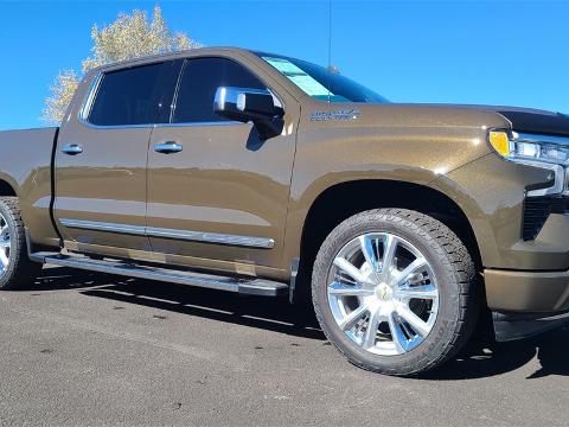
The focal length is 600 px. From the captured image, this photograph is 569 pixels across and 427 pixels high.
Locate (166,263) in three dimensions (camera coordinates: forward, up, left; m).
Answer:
(4.59, -0.38, 0.90)

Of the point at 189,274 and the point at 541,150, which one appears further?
the point at 189,274

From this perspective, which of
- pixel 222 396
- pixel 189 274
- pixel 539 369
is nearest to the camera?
pixel 222 396

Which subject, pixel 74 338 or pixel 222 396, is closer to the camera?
pixel 222 396

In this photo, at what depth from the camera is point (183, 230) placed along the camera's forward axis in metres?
4.32

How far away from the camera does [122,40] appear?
3287 cm

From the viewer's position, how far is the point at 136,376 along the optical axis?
3.28 metres

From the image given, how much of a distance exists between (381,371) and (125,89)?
10.7 ft

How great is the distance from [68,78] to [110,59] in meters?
2.84

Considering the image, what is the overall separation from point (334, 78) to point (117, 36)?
31143mm

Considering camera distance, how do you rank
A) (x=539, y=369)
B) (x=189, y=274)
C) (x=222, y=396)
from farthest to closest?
1. (x=189, y=274)
2. (x=539, y=369)
3. (x=222, y=396)

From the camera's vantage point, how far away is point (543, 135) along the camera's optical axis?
10.3ft

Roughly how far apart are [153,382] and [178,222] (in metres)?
1.42

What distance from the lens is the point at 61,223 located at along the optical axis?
5.23 m

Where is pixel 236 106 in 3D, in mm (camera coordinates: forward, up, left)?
(3741, 665, 298)

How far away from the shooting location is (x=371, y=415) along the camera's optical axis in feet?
9.24

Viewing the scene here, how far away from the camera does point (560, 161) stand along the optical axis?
3.11 metres

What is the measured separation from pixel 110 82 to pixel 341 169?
107 inches

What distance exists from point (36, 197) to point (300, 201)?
281cm

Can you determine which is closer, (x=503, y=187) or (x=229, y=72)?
(x=503, y=187)

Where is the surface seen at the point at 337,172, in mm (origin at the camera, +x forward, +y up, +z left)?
(3615, 245, -315)

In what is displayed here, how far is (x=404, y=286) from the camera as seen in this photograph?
339 centimetres

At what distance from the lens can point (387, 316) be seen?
134 inches
